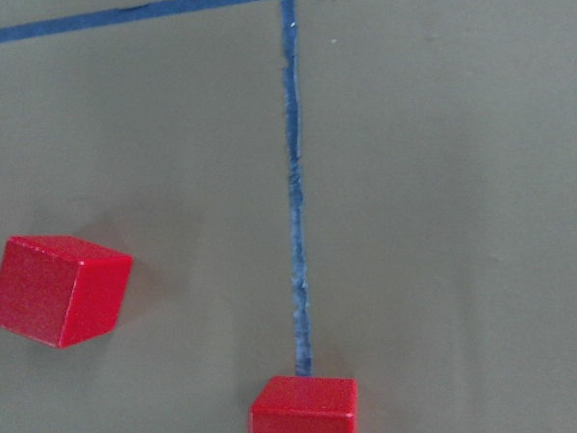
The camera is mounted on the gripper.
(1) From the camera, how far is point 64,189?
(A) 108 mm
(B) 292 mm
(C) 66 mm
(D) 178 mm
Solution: (B)
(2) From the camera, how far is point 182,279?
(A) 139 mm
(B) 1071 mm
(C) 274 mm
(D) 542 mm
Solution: (C)
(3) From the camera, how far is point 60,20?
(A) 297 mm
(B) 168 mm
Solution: (A)
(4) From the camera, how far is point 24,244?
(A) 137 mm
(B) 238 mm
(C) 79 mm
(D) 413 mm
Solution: (B)
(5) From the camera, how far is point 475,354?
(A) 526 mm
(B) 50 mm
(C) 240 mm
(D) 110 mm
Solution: (C)
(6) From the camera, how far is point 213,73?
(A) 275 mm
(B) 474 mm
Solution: (A)
